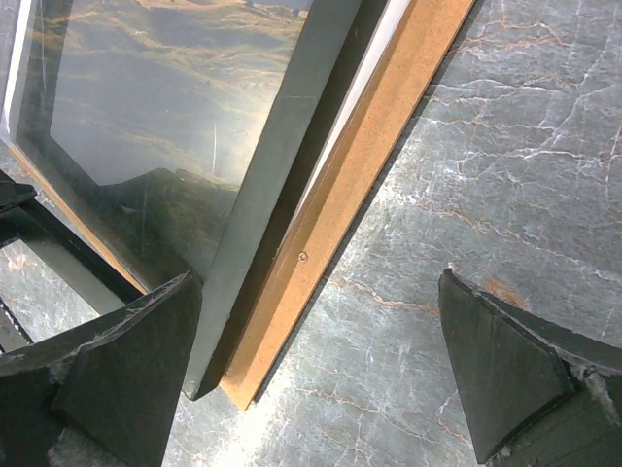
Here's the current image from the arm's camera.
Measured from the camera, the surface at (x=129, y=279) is 28.8 centimetres away.
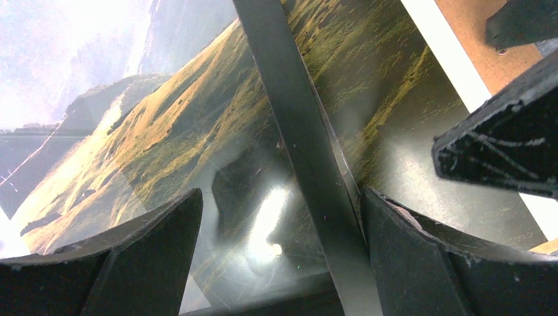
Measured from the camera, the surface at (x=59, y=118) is 18.4 centimetres away.
